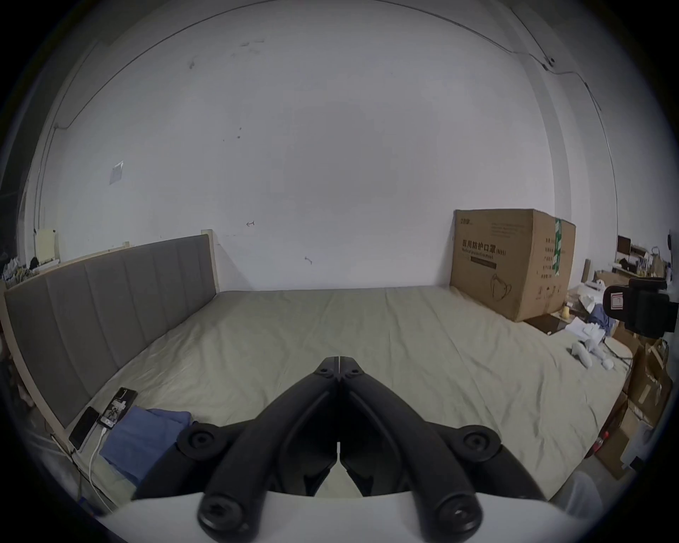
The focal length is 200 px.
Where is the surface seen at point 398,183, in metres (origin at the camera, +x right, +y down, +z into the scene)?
(0.338, -0.517, 1.067)

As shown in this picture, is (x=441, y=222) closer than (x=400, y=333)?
No

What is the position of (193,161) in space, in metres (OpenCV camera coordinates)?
(-0.929, -0.705, 0.929)

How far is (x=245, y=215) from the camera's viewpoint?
1.05m

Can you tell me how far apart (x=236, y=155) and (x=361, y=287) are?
43.53 inches

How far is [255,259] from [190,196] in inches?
24.09

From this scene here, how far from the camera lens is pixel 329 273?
1165 millimetres

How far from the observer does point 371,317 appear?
785 millimetres

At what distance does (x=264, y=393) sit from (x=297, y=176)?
1032 millimetres

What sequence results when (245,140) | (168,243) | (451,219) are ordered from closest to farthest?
(168,243) < (245,140) < (451,219)

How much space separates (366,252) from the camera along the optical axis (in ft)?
3.79

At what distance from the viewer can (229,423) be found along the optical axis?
0.29 meters

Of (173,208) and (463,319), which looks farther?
(173,208)

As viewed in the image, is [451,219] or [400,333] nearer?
[400,333]

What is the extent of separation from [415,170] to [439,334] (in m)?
0.93

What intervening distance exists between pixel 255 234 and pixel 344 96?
996 mm

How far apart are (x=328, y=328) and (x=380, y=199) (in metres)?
0.77

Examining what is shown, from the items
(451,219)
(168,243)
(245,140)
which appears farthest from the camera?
(451,219)

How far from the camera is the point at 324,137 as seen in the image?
38.31 inches

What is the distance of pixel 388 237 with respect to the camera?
1143mm

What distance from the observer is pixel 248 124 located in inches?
35.90

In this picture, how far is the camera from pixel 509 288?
0.70 meters

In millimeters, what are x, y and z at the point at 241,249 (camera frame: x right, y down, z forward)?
(-580, -138, 1093)
